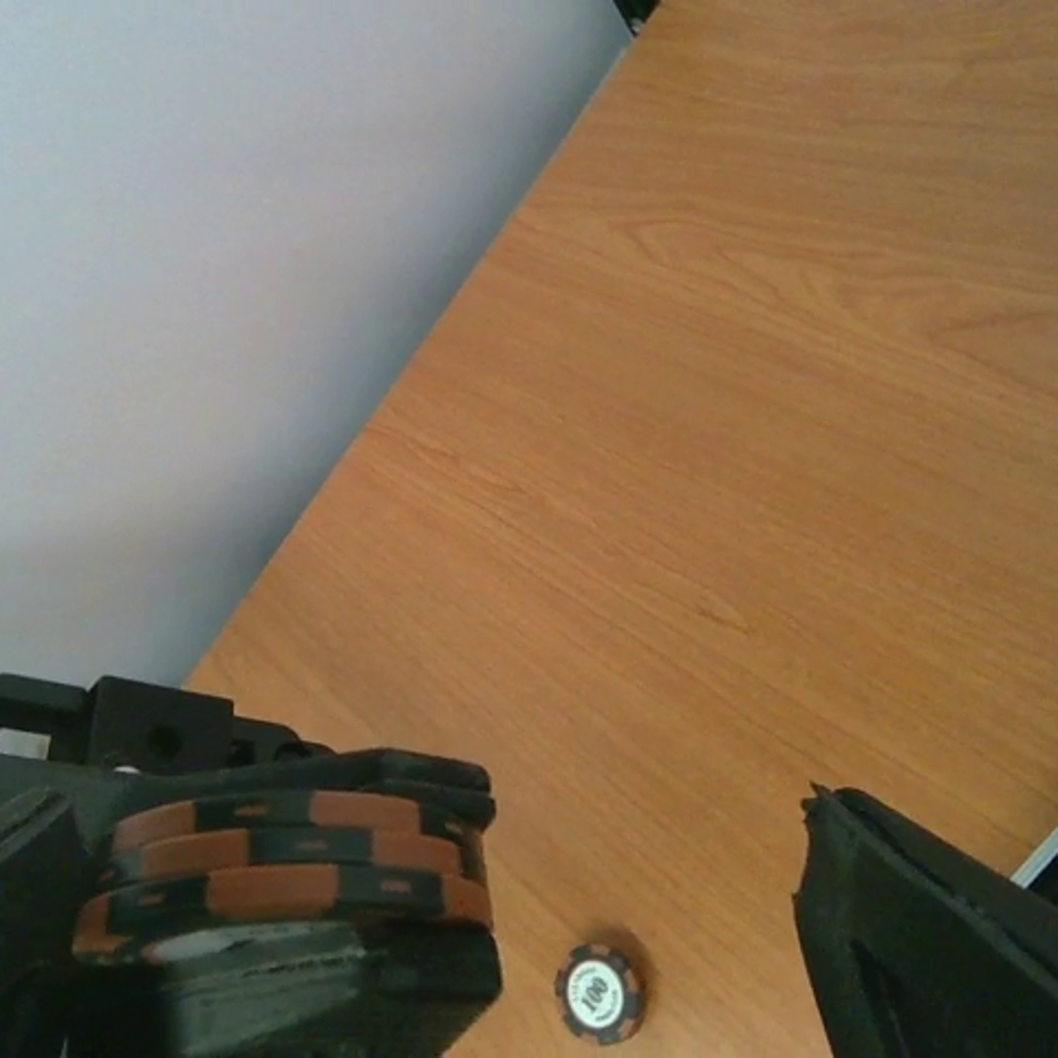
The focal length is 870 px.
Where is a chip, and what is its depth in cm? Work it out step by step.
Position in the image: (598, 981)
Opposite edges: (556, 994), (644, 994)
Size in the image = 644 - 556 = 88 px
Actual size ≈ 4.0 cm
Distance from the camera = focal length * actual size / size in the image = 870 * 4.0 / 88 = 39.5 cm
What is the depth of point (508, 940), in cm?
42.4
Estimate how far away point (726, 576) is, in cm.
42.7
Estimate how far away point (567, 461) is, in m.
0.511
